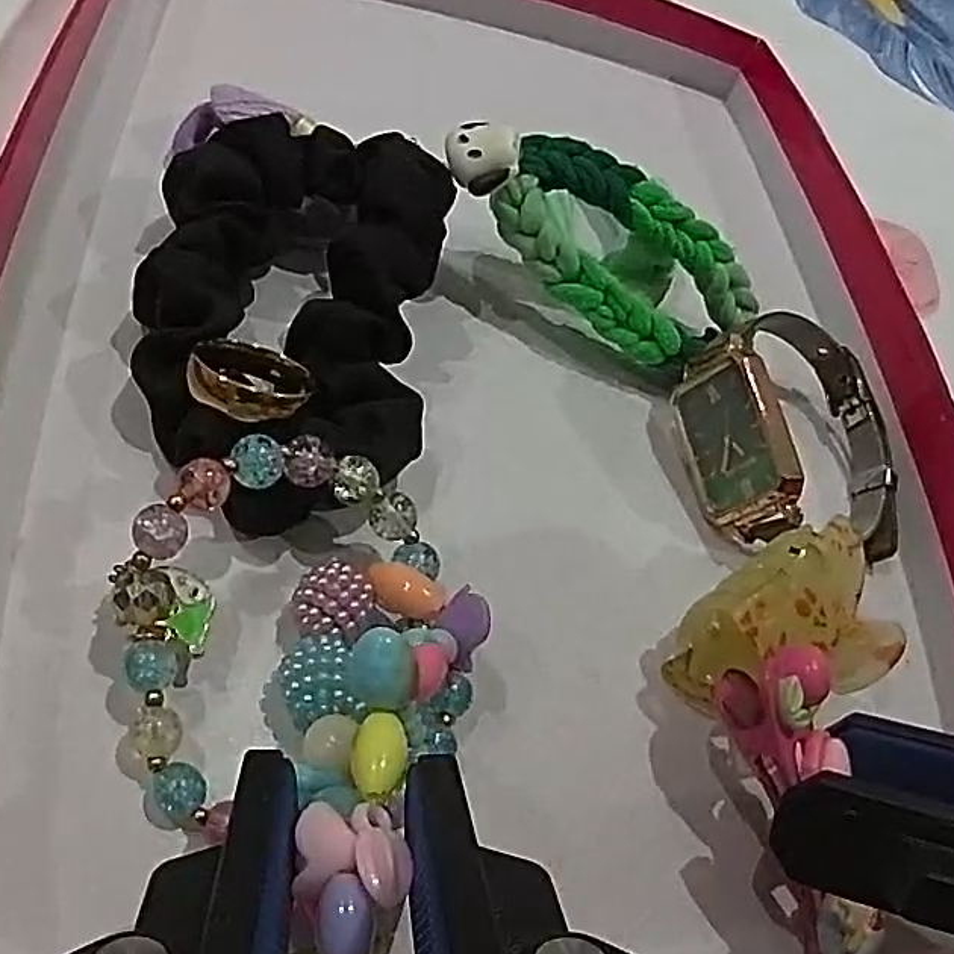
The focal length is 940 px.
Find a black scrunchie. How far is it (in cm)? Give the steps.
Position in the image: (255, 196)
Edges: (135, 278), (401, 313)
Apparent size = sqrt((401 - 135)^2 + (313 - 278)^2) = 268 px
True size ≈ 4.8 cm
Distance from the camera = focal length * true size / apparent size = 940 * 4.8 / 268 = 16.8 cm
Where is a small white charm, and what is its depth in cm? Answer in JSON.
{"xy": [482, 155], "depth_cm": 17.5}
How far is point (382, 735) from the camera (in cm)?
12.6
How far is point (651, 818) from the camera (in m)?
0.15
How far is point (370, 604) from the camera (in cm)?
14.4
